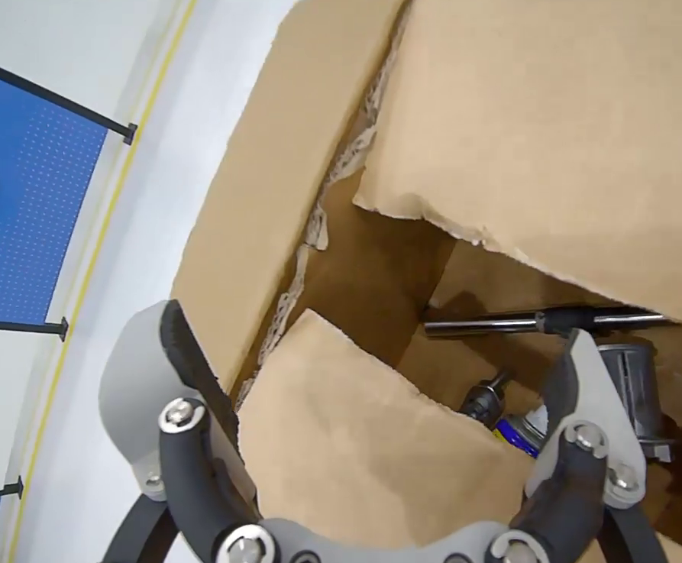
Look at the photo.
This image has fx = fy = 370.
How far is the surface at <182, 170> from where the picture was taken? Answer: Maybe 197.7 cm.
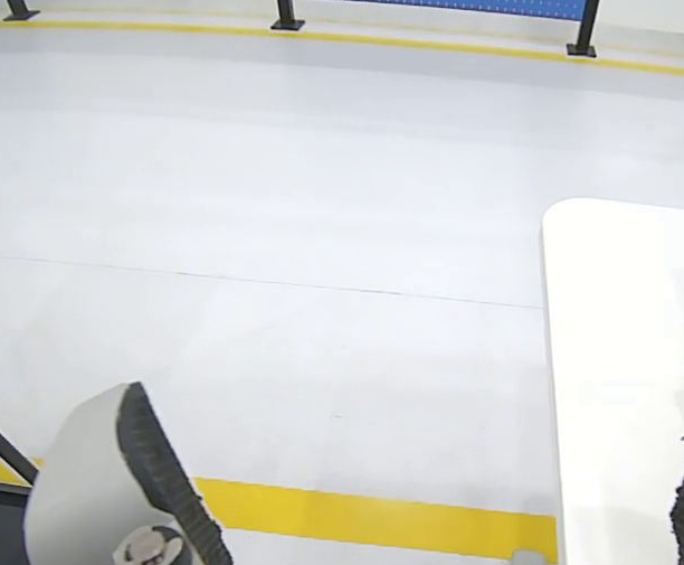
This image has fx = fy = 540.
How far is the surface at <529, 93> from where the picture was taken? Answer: Maybe 224.4 cm.
